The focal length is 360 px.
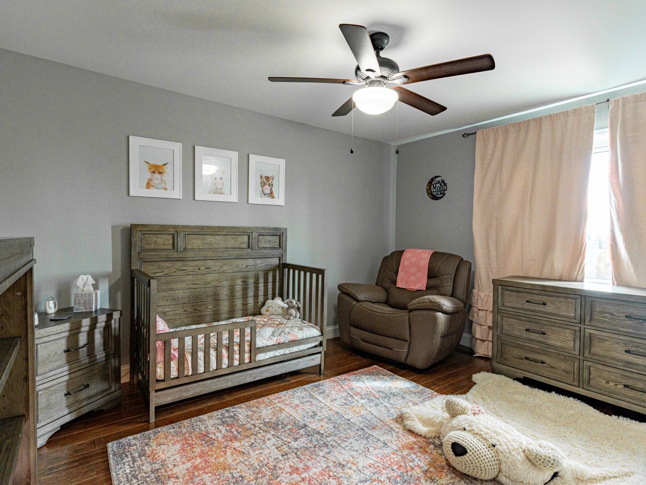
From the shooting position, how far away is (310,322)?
3.40 m

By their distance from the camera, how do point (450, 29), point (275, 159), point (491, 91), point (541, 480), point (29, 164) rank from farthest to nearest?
point (275, 159), point (491, 91), point (29, 164), point (450, 29), point (541, 480)

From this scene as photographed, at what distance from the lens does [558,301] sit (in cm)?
280

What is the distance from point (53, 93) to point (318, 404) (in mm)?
2897

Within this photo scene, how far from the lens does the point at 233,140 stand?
3434mm

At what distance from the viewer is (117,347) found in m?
2.47

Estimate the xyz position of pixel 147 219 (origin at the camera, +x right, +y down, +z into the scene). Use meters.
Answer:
(-1.46, -0.19, 2.98)

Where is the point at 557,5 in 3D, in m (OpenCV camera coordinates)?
(1.19, -1.21, 1.85)

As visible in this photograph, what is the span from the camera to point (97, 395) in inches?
91.1

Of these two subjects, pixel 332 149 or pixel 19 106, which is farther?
pixel 332 149

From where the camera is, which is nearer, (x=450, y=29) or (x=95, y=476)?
(x=95, y=476)

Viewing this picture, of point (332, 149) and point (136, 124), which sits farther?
point (332, 149)

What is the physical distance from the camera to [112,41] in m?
2.27

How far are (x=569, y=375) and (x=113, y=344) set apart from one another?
3.30 metres

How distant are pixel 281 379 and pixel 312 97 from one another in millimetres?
2416

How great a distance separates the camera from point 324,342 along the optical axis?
3174 millimetres

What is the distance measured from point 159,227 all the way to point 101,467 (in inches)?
67.3

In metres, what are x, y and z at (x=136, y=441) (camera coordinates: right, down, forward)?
(-1.06, 1.13, 2.05)

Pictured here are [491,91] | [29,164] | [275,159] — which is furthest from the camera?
[275,159]

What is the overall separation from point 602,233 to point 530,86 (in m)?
1.41

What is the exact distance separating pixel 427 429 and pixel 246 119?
118 inches

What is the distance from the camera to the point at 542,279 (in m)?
3.24

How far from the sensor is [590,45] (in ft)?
7.35
